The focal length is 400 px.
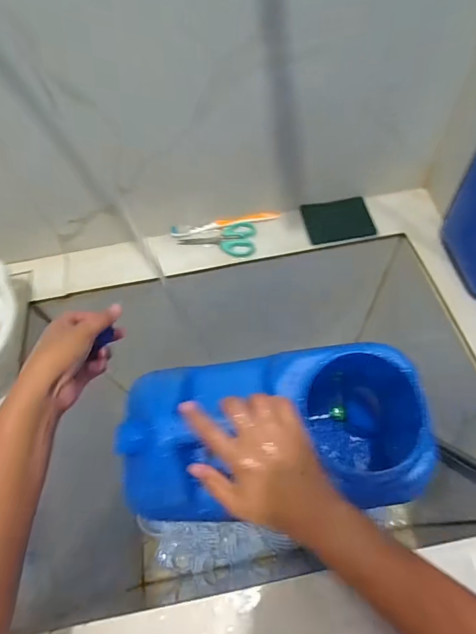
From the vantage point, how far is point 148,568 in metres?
0.783

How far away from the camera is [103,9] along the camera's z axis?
42.8 cm

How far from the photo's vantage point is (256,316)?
0.687 metres

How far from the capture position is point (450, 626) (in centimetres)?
27.8

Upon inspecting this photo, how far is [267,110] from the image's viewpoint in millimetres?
509

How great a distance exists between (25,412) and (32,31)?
0.394 m

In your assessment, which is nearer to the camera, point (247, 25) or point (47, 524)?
point (247, 25)

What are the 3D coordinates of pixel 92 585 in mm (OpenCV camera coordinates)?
(-243, 449, 665)

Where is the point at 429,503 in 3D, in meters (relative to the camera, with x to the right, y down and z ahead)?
(0.338, 0.330, 0.702)

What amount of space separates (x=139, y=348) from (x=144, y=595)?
1.533 feet

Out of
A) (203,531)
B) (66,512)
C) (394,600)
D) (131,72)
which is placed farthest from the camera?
(203,531)

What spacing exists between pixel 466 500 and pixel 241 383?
480 millimetres

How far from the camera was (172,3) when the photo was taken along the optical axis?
1.413 ft

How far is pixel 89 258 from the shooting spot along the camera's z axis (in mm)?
655

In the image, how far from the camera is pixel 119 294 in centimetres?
64.3

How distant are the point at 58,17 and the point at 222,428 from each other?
1.506ft

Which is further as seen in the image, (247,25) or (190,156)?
(190,156)

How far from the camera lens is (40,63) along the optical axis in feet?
1.448

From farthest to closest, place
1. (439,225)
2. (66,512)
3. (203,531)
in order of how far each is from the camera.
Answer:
(203,531) > (439,225) > (66,512)

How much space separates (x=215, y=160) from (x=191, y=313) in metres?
0.249

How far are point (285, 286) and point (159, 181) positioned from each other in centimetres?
26.5

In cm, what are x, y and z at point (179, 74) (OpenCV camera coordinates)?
(-7.1, -29.1, 47.6)

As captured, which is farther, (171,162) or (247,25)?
(171,162)
